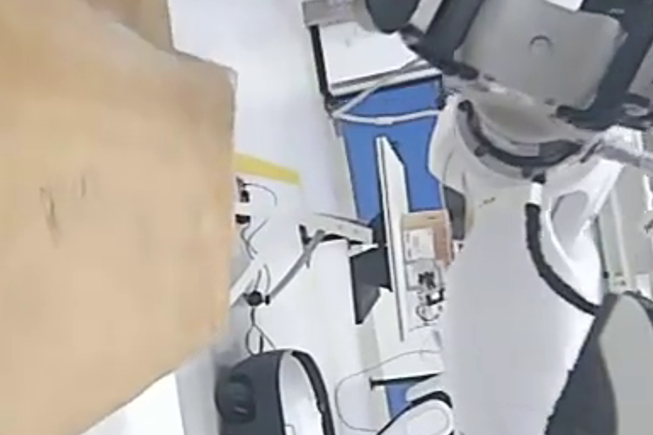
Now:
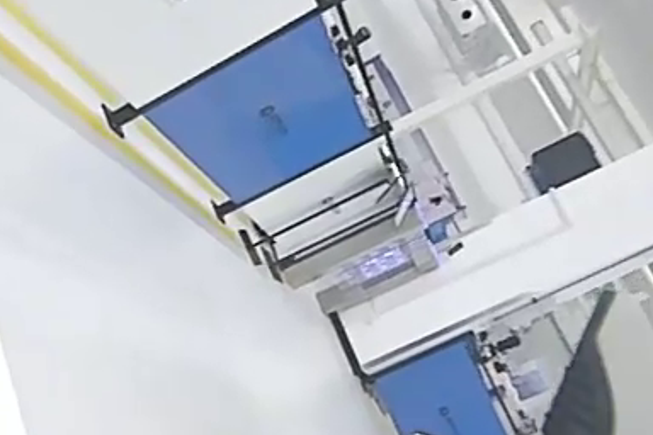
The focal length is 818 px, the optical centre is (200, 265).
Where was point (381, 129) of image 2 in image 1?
out of view
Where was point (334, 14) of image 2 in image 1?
out of view
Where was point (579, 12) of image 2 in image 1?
out of view
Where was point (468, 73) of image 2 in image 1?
out of view
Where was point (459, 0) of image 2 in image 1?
out of view
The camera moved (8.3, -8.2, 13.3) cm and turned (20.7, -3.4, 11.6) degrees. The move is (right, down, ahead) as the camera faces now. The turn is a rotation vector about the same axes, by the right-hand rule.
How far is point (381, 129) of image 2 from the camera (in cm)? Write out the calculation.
In image 1: out of view, so can't triangulate
Depth ≈ 436.3 cm
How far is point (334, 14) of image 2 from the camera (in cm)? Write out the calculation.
In image 1: out of view, so can't triangulate
Depth ≈ 336.6 cm
